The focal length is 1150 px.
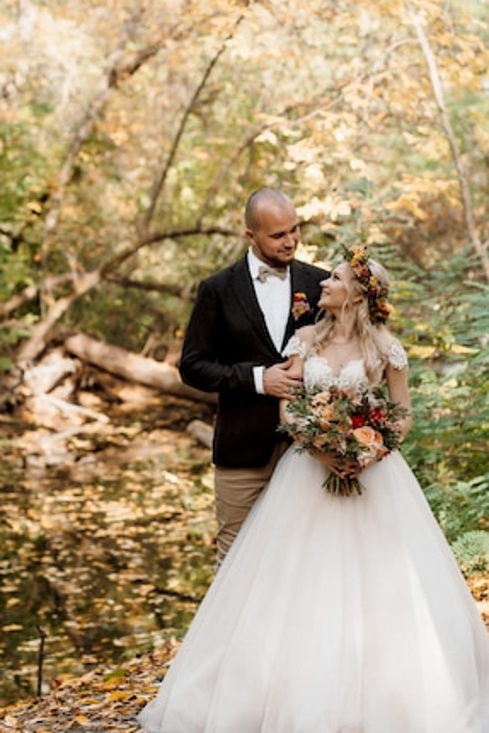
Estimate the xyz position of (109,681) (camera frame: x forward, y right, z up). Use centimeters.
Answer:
(626, -73, -170)

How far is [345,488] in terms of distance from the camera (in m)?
4.60

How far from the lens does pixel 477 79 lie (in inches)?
438

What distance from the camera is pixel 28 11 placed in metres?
20.0

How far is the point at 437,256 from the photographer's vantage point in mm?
18314

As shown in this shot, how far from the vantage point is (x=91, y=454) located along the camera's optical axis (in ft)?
50.7

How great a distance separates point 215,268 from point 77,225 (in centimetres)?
250

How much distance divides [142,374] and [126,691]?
43.9 feet

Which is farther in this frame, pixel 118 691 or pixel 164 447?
pixel 164 447

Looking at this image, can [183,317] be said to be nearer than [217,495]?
No

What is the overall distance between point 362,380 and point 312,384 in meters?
0.20

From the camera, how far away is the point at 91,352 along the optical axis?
19.5 metres

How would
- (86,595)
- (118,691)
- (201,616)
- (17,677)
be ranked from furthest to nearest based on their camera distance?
(86,595) > (17,677) > (118,691) > (201,616)

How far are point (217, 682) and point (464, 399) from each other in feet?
15.0

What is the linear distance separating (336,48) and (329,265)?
822cm

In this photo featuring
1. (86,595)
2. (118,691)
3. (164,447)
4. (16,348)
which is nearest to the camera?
(118,691)

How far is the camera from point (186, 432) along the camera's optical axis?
55.5ft

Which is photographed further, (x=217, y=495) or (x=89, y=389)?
(x=89, y=389)

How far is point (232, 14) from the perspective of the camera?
40.5 feet

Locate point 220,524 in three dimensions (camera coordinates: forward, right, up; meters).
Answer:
(5.29, -0.11, -0.72)

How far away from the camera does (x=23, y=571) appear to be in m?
10.1

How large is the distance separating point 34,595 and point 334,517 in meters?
5.42

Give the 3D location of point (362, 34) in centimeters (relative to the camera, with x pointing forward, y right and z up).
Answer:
(1521, 157, 443)
